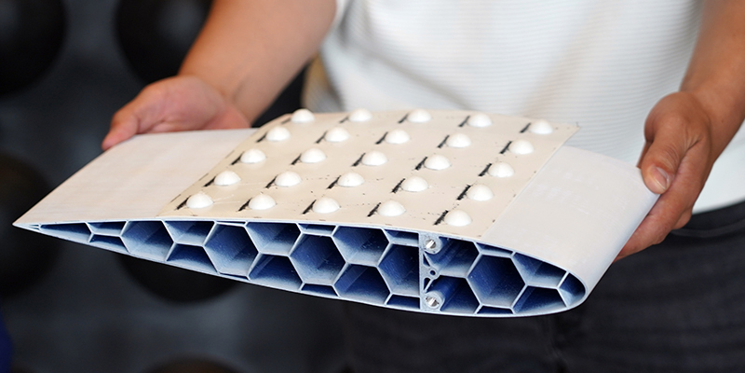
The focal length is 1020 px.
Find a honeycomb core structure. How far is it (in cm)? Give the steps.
Pixel: (346, 261)
Opposite edges: (30, 227), (585, 291)
Apparent size = √((585 − 30)² + (291 − 227)²) = 559 px
Real size ≈ 43.0 cm
Distance from the camera = focal length × real size ÷ apparent size = 1020 × 43.0 ÷ 559 = 78.5 cm
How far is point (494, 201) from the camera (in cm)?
77.1
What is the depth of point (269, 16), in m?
1.070
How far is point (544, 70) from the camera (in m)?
1.019
